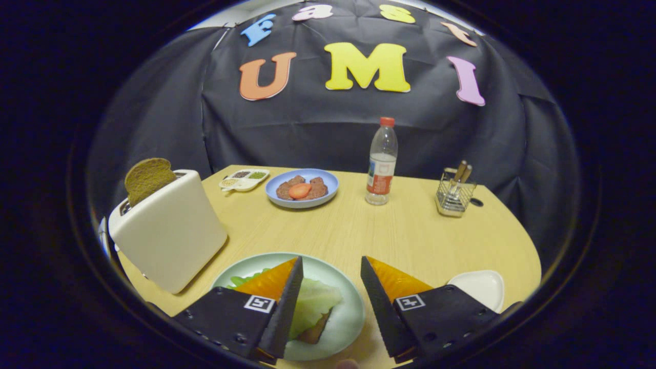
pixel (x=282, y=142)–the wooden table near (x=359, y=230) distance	61 cm
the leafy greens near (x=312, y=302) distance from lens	15 cm
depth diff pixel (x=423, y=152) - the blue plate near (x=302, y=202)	27 cm
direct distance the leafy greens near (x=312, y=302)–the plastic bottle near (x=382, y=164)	33 cm
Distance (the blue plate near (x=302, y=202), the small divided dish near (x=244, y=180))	31 cm
